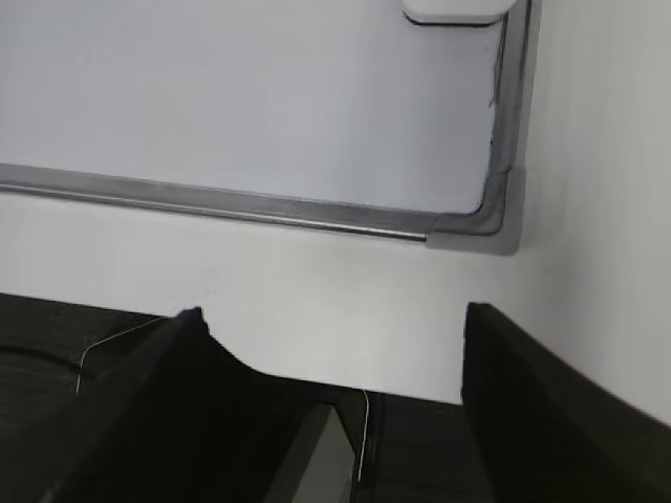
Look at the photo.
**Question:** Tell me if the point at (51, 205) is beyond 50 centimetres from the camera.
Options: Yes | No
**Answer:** No

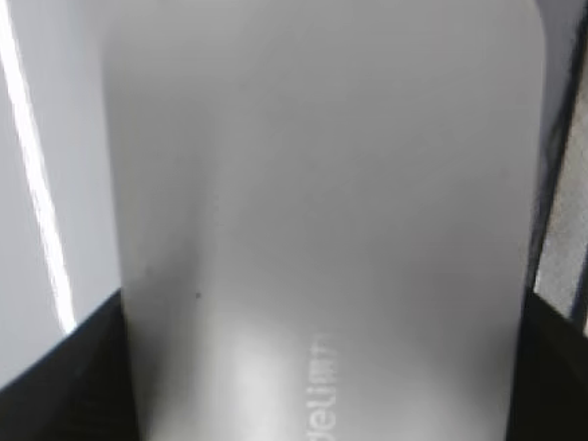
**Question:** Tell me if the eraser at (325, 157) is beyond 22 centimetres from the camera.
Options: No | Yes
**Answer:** No

